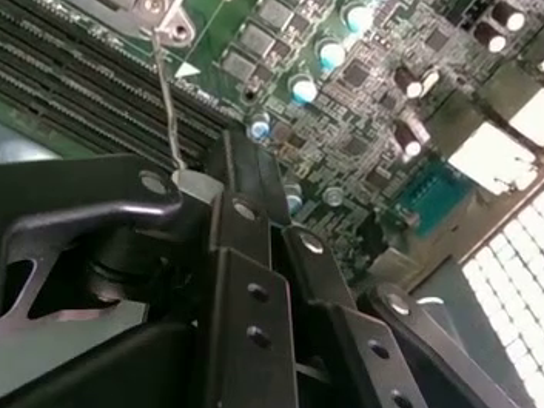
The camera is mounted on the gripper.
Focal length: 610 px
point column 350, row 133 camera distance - 22.5 cm
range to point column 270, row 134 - 21.9 cm
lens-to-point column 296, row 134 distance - 22.3 cm
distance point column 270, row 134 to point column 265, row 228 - 10.6 cm
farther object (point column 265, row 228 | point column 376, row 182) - Point column 376, row 182
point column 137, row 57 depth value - 20.4 cm
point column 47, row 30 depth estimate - 19.5 cm
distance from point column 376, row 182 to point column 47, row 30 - 13.0 cm
